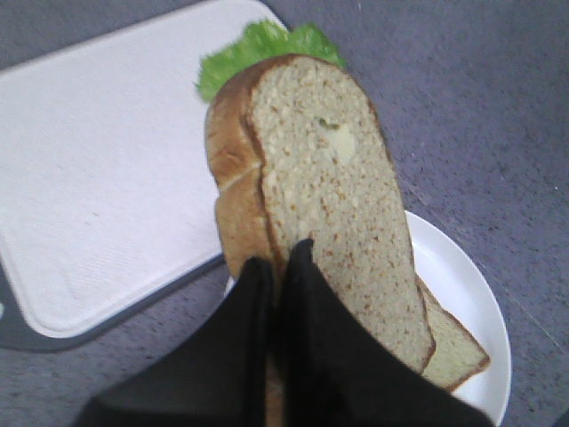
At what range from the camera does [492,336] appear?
28.6 centimetres

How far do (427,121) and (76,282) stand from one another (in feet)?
1.036

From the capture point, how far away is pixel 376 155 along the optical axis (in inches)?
6.83

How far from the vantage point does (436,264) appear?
0.318 m

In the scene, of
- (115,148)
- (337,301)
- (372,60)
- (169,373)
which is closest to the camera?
(169,373)

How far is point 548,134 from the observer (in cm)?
40.3

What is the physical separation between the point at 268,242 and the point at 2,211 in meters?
0.278

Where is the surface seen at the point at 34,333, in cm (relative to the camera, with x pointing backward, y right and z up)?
(-27.4, -15.7, -8.7)

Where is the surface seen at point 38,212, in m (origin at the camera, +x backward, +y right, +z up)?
(-0.316, -0.177, -0.013)

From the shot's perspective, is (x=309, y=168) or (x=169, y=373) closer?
(x=169, y=373)

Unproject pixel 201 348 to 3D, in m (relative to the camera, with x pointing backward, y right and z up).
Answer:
(-0.074, -0.014, -0.026)

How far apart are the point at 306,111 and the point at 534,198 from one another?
30.2 centimetres

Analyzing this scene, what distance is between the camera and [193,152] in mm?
354

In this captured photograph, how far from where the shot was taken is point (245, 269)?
11.2 cm

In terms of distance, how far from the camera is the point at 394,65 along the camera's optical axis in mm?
436

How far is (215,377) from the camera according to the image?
0.063m

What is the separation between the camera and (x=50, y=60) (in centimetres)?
39.1

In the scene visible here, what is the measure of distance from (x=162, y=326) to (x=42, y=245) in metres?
0.102

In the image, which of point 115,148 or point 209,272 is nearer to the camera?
point 209,272

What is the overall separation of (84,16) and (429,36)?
35.3cm

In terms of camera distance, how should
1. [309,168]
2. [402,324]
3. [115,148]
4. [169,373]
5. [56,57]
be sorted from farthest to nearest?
[56,57] → [115,148] → [402,324] → [309,168] → [169,373]

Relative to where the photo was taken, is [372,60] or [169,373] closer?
[169,373]

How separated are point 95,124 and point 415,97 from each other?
28.7 centimetres
